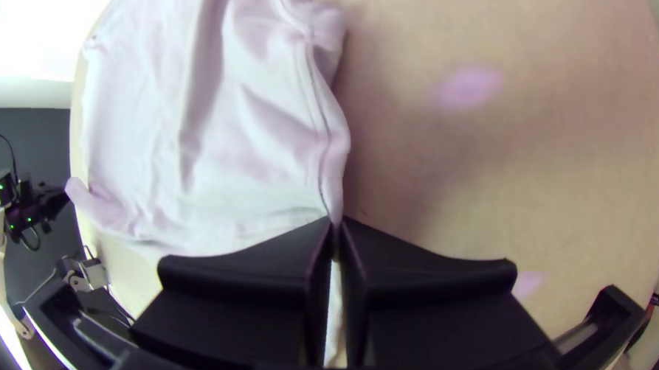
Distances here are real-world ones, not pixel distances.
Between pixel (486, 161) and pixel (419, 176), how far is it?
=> 39 millimeters.
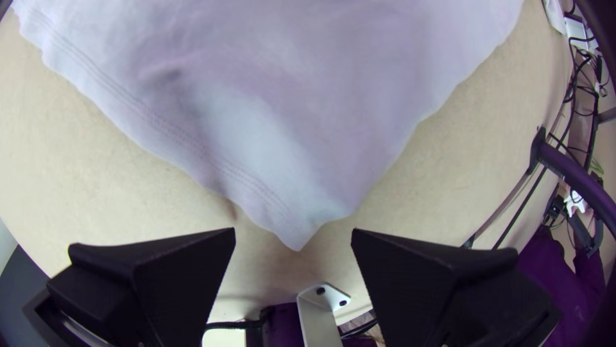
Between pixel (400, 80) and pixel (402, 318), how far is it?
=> 106 millimeters.
